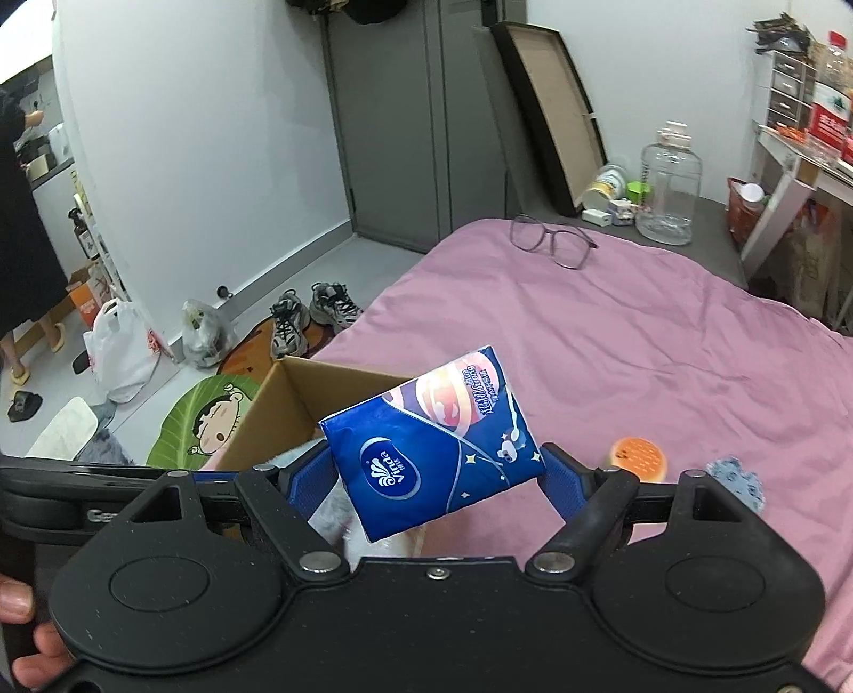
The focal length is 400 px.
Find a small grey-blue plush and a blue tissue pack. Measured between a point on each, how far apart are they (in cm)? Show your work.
Small grey-blue plush: pixel (739, 483), depth ≈ 25.3 cm
Blue tissue pack: pixel (435, 443), depth ≈ 12.5 cm
Difference in the image plane ≈ 26.9 cm
Depth difference = 25.3 − 12.5 = 12.8 cm
Straight-line distance = √(difference in the image plane² + depth difference²) = √(26.9² + 12.8²) = 29.8 cm
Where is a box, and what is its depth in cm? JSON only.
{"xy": [299, 395], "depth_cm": 33.7}
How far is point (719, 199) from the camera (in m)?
0.789
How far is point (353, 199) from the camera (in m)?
1.583
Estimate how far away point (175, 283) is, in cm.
109.5
